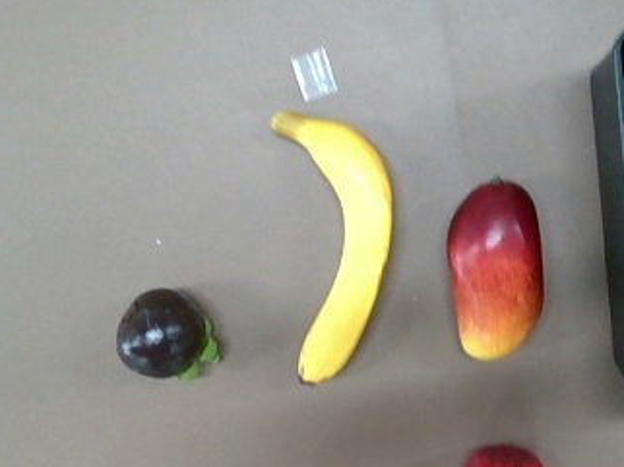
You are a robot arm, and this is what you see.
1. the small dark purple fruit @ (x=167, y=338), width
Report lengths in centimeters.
6.4 centimeters.
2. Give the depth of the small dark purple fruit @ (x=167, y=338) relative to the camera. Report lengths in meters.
0.507 meters.
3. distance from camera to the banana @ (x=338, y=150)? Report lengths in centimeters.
50.1 centimeters.
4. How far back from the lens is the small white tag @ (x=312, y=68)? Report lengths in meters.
0.516 meters.
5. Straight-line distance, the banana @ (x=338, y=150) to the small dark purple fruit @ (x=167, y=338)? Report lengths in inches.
6.7 inches.
